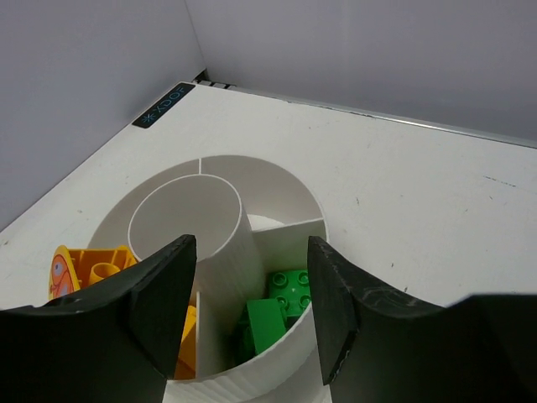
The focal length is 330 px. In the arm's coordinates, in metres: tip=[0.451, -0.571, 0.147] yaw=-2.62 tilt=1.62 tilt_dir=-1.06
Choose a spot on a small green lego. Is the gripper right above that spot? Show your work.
Small green lego: at (288, 285)
Going straight down, the gripper lands at: (269, 297)
Offset right in the image ≈ 0.010 m
Offset up in the image ≈ 0.013 m
Image right, in the arm's axes = (cos(yaw), sin(yaw)) = (cos(-2.62), sin(-2.62)) = (-0.867, -0.498)
Image up, in the arm's axes = (-sin(yaw), cos(yaw)) = (0.498, -0.867)
Move = offset right · image right + offset up · image up = 0.010 · (-0.867, -0.498) + 0.013 · (0.498, -0.867) = (-0.002, -0.016) m
Goal = tip + move = (0.451, -0.571) + (-0.002, -0.016) = (0.449, -0.587) m
Length of the move = √((-0.002)² + (-0.016)²) = 0.016 m
Lined up (within 0.02 m)? 0.016 < 0.02, so yes
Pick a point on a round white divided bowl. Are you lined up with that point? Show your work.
Round white divided bowl: at (277, 231)
Going straight down, the gripper lands at: (269, 297)
Offset right in the image ≈ 0.009 m
Offset up in the image ≈ 0.028 m
Image right, in the arm's axes = (cos(yaw), sin(yaw)) = (cos(-2.62), sin(-2.62)) = (-0.867, -0.498)
Image up, in the arm's axes = (-sin(yaw), cos(yaw)) = (0.498, -0.867)
Move = offset right · image right + offset up · image up = 0.009 · (-0.867, -0.498) + 0.028 · (0.498, -0.867) = (0.006, -0.029) m
Goal = tip + move = (0.451, -0.571) + (0.006, -0.029) = (0.457, -0.600) m
Length of the move = √(0.006² + (-0.029)²) = 0.030 m
Lined up (within 0.02 m)? 0.030 ≥ 0.02, so no
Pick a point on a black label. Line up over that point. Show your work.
Black label: at (153, 113)
Going straight down, the gripper lands at: (269, 297)
Offset right in the image ≈ -0.172 m
Offset up in the image ≈ 0.319 m
Image right, in the arm's axes = (cos(yaw), sin(yaw)) = (cos(-2.62), sin(-2.62)) = (-0.867, -0.498)
Image up, in the arm's axes = (-sin(yaw), cos(yaw)) = (0.498, -0.867)
Move = offset right · image right + offset up · image up = -0.172 · (-0.867, -0.498) + 0.319 · (0.498, -0.867) = (0.308, -0.191) m
Goal = tip + move = (0.451, -0.571) + (0.308, -0.191) = (0.759, -0.762) m
Length of the move = √(0.308² + (-0.191)²) = 0.362 m
Lined up before moving (within 0.02 m)? 0.362 ≥ 0.02, so no
